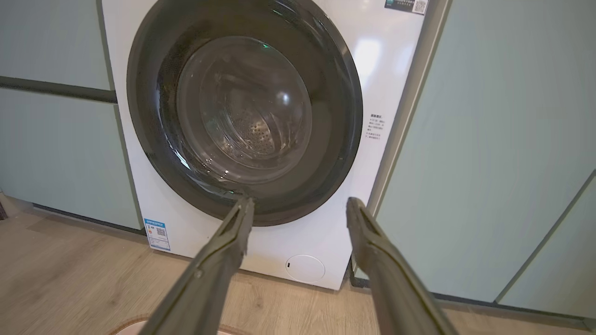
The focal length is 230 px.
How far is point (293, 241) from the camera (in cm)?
61.3
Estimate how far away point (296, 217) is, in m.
0.53
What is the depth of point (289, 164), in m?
0.52
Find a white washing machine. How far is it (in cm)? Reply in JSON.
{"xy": [266, 129], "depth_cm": 52.3}
